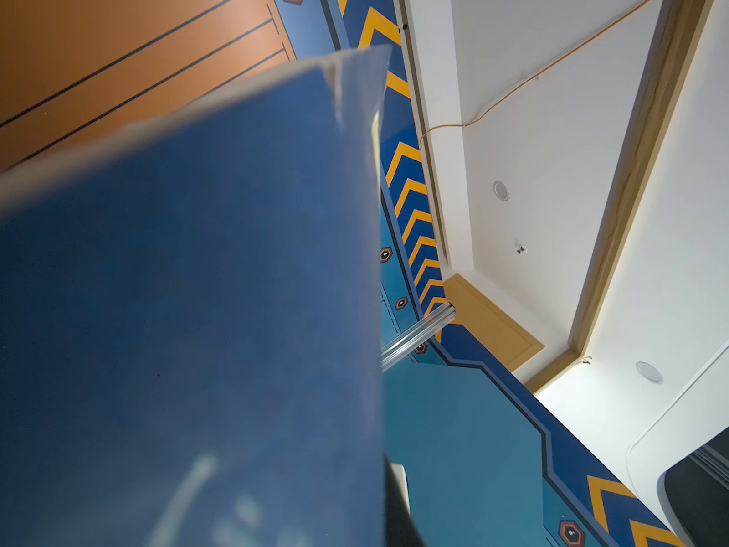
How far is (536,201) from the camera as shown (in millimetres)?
1952

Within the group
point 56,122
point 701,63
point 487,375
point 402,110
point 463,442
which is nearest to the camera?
point 56,122

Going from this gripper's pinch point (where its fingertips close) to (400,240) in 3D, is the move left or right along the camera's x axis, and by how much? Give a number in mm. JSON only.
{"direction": "right", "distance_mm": 93}

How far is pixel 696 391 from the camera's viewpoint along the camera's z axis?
1.731 metres

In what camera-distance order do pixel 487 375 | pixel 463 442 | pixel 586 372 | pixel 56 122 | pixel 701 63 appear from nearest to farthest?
pixel 56 122, pixel 463 442, pixel 487 375, pixel 701 63, pixel 586 372

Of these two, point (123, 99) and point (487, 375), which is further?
point (487, 375)

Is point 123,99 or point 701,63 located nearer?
point 123,99

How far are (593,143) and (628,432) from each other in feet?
6.829

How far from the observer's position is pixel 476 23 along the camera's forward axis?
64.48 inches

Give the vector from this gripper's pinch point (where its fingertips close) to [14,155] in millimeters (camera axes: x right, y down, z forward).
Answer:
(-438, -190, 264)

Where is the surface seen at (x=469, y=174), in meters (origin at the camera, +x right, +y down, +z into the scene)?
(0.788, -0.702, 2.362)

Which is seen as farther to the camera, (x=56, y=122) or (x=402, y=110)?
(x=402, y=110)

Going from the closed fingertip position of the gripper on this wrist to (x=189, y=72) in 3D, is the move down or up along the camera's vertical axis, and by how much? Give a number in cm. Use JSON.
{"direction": "up", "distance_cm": 30.8}

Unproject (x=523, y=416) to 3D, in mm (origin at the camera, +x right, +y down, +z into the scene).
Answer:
(392, 331, 790)

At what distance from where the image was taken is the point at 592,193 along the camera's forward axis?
5.252ft

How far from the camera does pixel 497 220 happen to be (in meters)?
2.374

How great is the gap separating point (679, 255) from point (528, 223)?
77.6cm

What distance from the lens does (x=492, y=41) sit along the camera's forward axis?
1614 millimetres

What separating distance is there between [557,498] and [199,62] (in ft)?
3.258

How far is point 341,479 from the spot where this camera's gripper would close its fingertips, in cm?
2.4

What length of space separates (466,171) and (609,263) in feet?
3.580

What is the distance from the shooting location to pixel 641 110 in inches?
48.50

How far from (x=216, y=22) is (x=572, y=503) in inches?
40.22

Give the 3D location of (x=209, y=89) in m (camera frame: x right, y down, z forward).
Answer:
(-0.223, -0.247, 0.424)

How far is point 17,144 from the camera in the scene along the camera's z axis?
35.5cm

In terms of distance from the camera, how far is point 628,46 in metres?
1.176

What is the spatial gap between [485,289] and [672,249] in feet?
4.996
